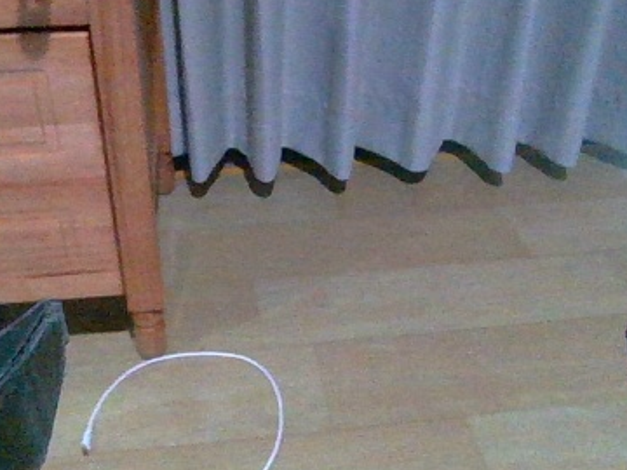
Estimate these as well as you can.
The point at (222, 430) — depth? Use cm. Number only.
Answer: 76.4
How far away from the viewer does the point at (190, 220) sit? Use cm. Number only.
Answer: 108.3
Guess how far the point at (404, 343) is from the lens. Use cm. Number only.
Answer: 89.4
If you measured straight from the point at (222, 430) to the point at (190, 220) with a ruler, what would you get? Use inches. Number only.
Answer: 16.0
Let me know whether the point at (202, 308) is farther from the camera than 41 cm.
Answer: yep
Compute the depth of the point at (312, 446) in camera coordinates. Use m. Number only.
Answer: 0.760
